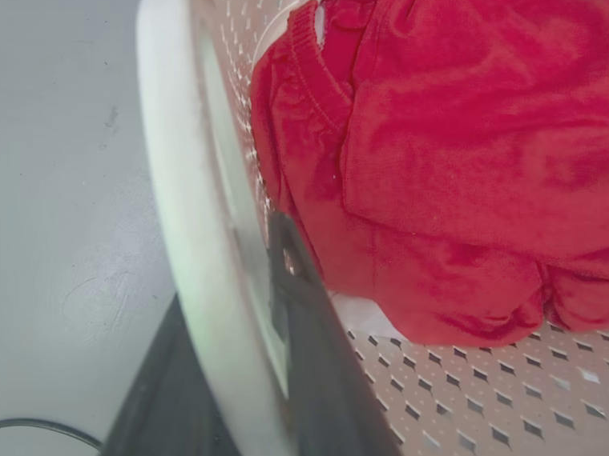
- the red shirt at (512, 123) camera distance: 0.208 meters.
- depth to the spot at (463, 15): 0.208 meters.
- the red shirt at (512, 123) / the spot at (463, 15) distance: 0.063 meters.
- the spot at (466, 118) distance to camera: 0.209 meters.
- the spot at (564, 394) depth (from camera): 0.210 meters.
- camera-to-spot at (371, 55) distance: 0.223 meters.
